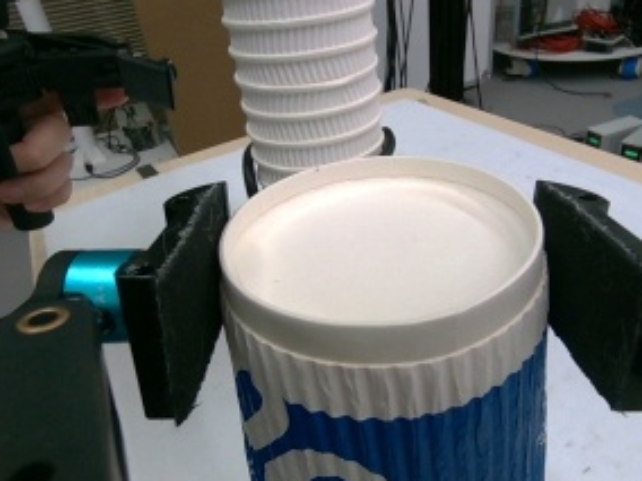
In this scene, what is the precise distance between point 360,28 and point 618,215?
306 mm

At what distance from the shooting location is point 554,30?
2.692 metres

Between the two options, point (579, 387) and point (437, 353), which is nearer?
point (437, 353)

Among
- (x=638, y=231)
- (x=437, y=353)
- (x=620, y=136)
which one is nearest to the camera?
(x=437, y=353)

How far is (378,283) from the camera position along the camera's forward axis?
0.085m

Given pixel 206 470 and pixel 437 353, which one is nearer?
pixel 437 353

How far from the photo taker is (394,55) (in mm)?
1325

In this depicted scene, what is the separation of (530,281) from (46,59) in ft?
0.922

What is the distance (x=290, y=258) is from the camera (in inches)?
3.64

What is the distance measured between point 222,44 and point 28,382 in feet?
6.459

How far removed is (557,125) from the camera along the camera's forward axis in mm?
2158

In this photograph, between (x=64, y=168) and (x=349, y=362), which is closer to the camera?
(x=349, y=362)

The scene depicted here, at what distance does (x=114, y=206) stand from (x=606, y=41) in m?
2.831

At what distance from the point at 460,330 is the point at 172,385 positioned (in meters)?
0.046

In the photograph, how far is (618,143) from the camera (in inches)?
65.72

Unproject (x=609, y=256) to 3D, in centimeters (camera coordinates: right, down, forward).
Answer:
(4.7, 0.3, 7.8)

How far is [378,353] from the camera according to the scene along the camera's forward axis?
0.238 feet

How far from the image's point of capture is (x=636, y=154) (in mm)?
1580

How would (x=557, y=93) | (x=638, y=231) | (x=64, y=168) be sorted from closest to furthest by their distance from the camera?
(x=64, y=168) < (x=638, y=231) < (x=557, y=93)

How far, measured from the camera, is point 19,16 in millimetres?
1953

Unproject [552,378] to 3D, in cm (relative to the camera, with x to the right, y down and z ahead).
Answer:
(13.7, 8.2, 28.4)

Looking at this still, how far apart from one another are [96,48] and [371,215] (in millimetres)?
247

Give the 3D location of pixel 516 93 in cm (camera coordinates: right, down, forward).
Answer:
(104.1, -78.1, 256.7)
